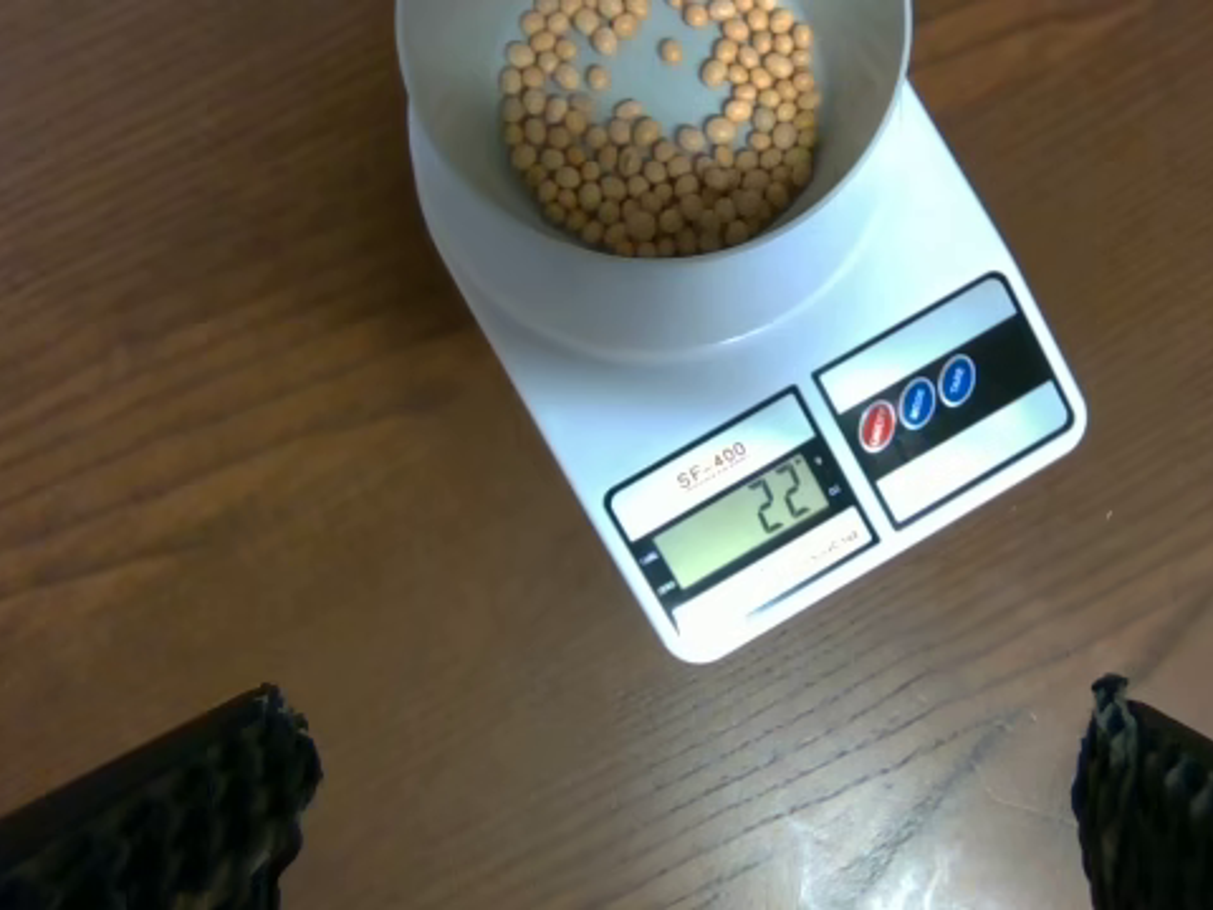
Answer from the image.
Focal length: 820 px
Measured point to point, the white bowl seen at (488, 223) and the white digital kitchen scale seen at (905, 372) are 130 mm apart.
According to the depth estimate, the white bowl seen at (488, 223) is 208 mm from the camera.
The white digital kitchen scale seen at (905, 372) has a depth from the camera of 253 mm.
